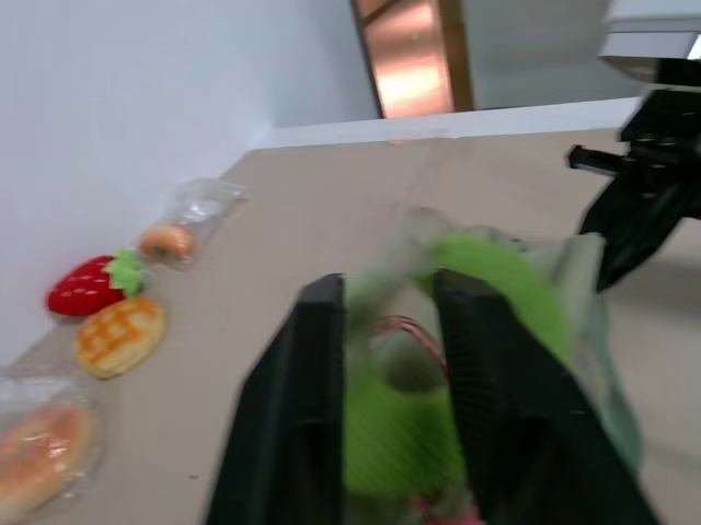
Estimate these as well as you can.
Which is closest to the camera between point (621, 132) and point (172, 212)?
point (621, 132)
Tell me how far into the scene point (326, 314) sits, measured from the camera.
~7.8 cm
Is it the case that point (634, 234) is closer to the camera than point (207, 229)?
yep
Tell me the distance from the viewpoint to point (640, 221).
~19.6 cm
